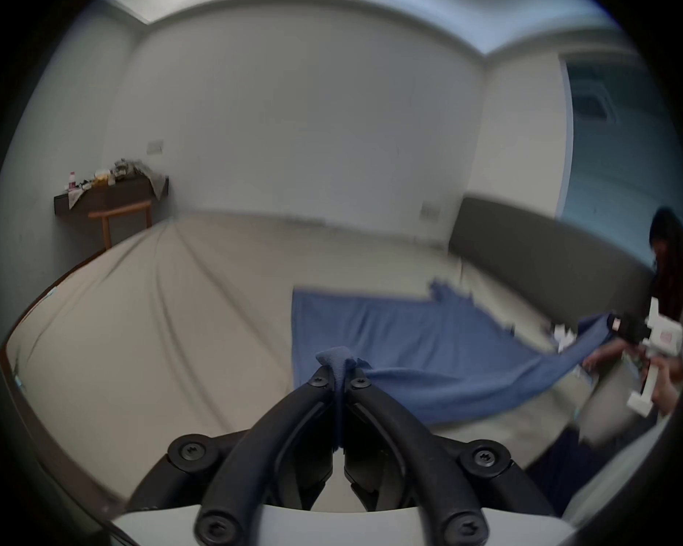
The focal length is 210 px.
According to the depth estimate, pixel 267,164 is 1202 mm from the camera.
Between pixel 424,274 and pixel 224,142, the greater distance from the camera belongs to pixel 224,142.
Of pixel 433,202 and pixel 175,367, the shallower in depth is pixel 175,367.
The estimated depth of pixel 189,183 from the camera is 1157 mm.
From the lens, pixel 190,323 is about 346 mm away.
